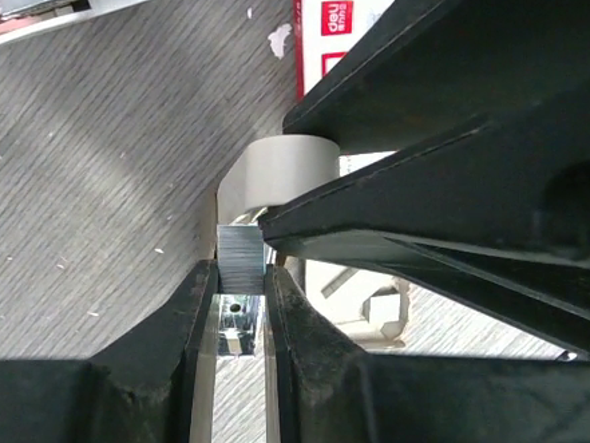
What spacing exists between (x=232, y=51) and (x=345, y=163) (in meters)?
0.051

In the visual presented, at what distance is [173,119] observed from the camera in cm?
16.9

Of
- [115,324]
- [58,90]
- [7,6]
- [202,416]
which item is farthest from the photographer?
[115,324]

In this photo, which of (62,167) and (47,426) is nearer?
(47,426)

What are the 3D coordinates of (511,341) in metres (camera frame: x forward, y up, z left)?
(0.240, -0.053, -0.095)

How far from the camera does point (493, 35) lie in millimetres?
82

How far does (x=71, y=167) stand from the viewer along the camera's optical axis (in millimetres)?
167

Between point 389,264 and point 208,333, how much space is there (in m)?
0.040

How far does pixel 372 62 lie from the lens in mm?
92

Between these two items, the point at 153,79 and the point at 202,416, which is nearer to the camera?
the point at 202,416

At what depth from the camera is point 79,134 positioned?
0.163 meters

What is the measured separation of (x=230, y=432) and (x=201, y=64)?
0.497ft

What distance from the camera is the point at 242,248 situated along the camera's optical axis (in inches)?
5.29

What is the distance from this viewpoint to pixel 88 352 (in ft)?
0.633

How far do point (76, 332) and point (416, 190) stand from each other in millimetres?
158

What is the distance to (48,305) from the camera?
0.598 feet

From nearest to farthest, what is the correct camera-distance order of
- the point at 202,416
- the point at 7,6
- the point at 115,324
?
the point at 202,416 < the point at 7,6 < the point at 115,324

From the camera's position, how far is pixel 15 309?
179mm

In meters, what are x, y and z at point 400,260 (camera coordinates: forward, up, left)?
(0.105, -0.008, -0.020)

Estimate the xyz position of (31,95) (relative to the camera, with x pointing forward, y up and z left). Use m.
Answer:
(0.155, 0.039, 0.082)

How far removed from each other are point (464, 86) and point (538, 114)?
0.043m

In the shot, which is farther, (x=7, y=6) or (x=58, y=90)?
(x=58, y=90)

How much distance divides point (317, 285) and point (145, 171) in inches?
3.08
